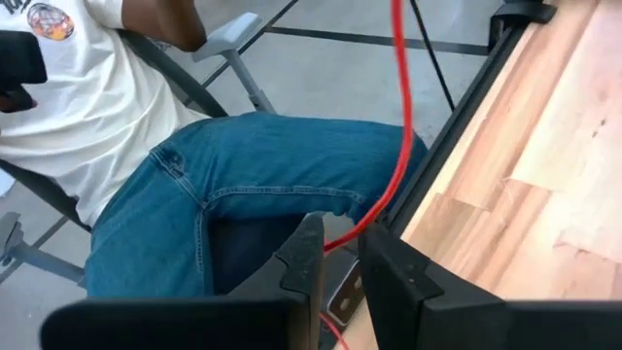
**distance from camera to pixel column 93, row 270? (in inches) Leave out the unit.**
19.2

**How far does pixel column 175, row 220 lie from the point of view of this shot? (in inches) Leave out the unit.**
21.7

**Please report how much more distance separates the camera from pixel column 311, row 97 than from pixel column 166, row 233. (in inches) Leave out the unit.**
44.5

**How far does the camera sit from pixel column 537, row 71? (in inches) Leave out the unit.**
12.4

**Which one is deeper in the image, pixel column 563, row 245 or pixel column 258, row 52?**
pixel column 258, row 52

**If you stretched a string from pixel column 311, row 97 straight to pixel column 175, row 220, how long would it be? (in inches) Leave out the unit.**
48.5

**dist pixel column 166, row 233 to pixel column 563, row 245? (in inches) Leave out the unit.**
20.6

